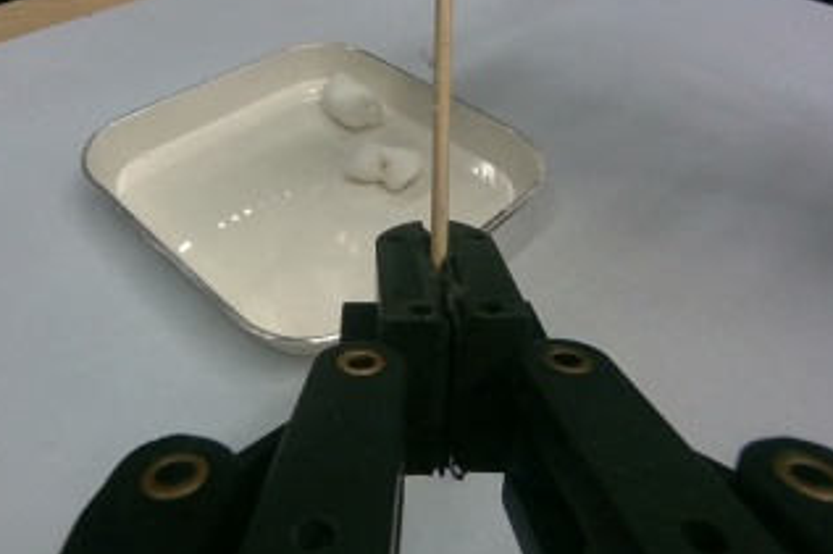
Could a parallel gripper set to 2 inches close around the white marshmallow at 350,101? yes
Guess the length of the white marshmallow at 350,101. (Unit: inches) 1.2 inches
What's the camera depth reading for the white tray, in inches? 10.0 inches
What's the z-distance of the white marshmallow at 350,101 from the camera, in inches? 10.7 inches
